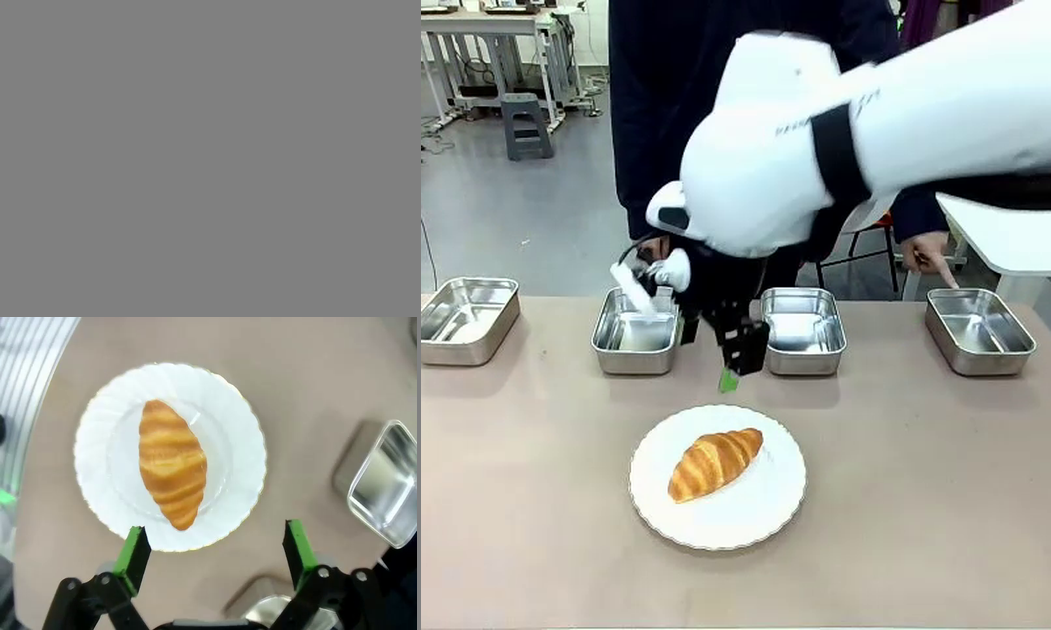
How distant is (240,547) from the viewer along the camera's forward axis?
12.15 inches

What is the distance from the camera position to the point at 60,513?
0.288 m

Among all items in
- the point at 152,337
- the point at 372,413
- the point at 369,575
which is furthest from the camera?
the point at 372,413

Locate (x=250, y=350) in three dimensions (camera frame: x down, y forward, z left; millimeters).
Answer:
(-143, 236, -46)

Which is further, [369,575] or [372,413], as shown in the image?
[372,413]

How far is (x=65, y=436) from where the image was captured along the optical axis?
0.843ft

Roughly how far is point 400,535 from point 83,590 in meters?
0.391

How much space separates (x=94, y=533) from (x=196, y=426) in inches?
7.99

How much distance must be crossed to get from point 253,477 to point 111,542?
0.688ft

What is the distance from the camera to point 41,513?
28.8 centimetres

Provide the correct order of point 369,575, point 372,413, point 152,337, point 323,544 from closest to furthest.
1. point 369,575
2. point 152,337
3. point 372,413
4. point 323,544

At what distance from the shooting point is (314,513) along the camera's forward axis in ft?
0.978

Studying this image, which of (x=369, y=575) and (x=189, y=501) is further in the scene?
(x=189, y=501)

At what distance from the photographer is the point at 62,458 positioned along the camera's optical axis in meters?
0.265

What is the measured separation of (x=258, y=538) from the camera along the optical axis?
1.002 feet

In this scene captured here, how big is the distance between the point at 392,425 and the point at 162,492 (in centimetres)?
27.5

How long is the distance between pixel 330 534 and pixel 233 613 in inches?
7.42

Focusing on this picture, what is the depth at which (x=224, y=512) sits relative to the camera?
27.8 cm

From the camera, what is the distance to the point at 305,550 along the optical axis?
0.104 meters

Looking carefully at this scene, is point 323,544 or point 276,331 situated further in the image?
point 323,544

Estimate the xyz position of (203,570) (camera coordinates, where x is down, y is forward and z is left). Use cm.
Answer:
(13.1, 31.9, 0.8)

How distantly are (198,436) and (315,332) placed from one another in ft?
0.639

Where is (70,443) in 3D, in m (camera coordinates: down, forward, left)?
(-0.043, 0.260, 0.173)
